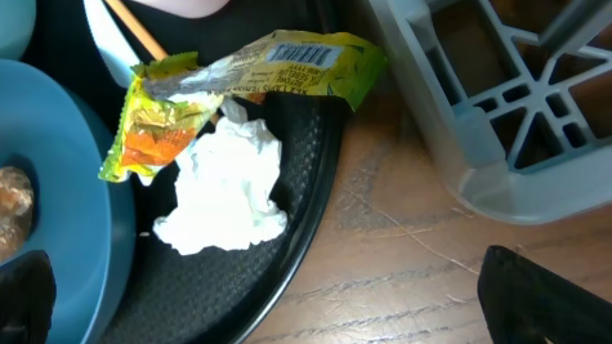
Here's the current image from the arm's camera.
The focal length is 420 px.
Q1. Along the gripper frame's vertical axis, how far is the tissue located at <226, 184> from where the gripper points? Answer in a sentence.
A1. In the end effector's frame, the vertical correction needed to align with the tissue located at <226, 184> is 4.1 centimetres down.

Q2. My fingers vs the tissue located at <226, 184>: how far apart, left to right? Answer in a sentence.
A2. The lateral offset of the tissue located at <226, 184> from the gripper fingertips is 2.1 centimetres left.

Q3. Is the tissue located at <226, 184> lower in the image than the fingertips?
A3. No.

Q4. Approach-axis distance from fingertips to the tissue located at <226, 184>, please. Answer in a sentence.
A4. The approach depth from the fingertips to the tissue located at <226, 184> is about 10.8 centimetres.

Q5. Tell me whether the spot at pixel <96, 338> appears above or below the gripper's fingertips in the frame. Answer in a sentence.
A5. In the frame, the spot at pixel <96, 338> is below the gripper's fingertips.

